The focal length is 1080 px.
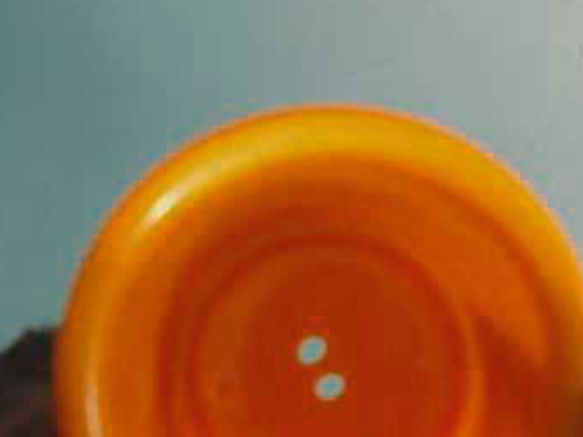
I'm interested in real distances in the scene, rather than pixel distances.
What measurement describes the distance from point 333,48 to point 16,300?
5.08 inches

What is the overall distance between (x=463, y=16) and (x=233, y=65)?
0.252 ft

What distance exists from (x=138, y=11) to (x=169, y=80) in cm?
2.4

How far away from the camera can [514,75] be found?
35.6 cm

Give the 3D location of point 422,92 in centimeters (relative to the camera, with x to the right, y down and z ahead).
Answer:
(4.2, -4.1, 35.3)

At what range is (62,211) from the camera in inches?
13.49

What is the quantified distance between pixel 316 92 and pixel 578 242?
0.098 metres

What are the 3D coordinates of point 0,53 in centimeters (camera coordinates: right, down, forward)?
(-9.2, -5.2, 34.7)

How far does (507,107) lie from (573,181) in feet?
0.106

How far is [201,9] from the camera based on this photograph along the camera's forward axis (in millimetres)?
352

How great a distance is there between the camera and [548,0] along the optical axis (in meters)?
0.359

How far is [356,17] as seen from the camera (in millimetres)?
355

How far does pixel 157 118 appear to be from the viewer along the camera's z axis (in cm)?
34.7

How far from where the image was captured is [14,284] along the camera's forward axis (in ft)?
1.114

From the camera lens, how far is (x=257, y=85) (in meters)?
0.350

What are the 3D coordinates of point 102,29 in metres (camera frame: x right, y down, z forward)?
(-0.060, -0.060, 0.349)

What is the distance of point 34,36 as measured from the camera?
34.8 cm
